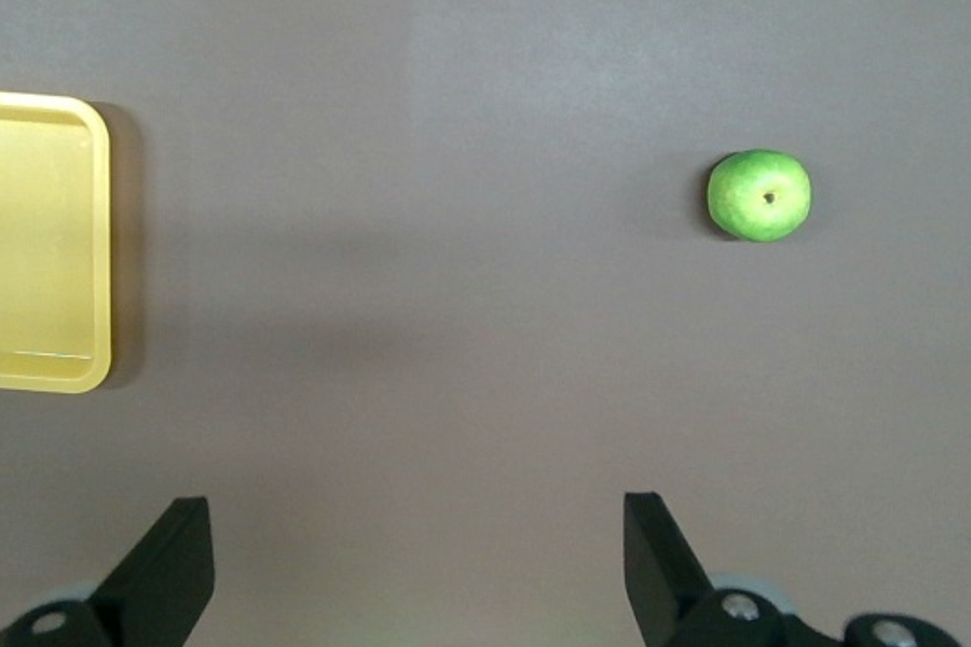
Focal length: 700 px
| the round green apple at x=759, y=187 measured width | 7.9 cm |
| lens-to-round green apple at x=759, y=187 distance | 56.0 cm |
